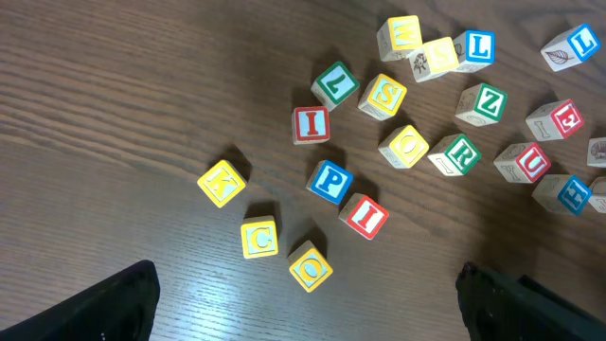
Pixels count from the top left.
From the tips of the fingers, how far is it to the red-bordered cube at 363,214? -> 188 millimetres
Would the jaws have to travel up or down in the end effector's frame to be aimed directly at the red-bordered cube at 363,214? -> down
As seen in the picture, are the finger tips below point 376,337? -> no
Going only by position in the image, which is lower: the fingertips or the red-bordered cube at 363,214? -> the fingertips
